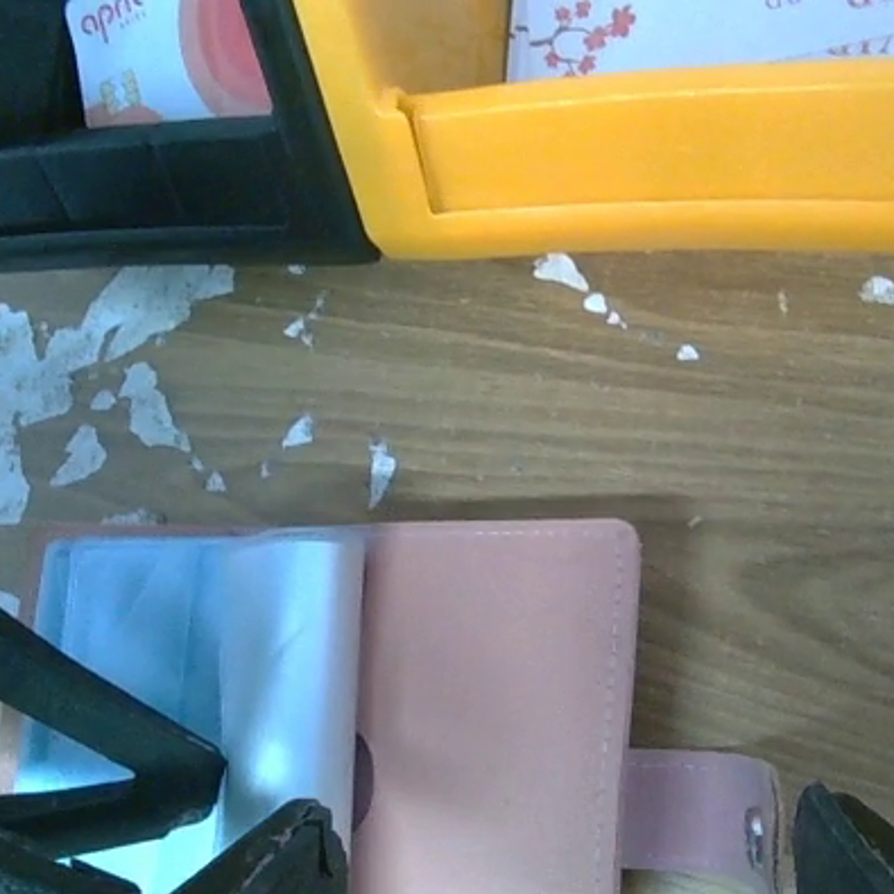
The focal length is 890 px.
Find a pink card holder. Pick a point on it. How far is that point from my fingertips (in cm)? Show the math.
Where the fingertips would meet: pixel (571, 851), depth ≈ 9.6 cm
Pink card holder: pixel (510, 809), depth ≈ 16.4 cm
Ahead = object depth - fingertip depth = 16.4 - 9.6 = 6.8 cm
Right of the fingertips ≈ -1.1 cm
Down from the fingertips ≈ 1.6 cm
Total distance = sqrt(ahead^2 + right^2 + down^2) = sqrt(6.8^2 + (-1.1)^2 + 1.6^2) = 7.1 cm
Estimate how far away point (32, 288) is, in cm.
24.1
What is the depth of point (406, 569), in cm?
18.0
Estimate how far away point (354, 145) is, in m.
0.156
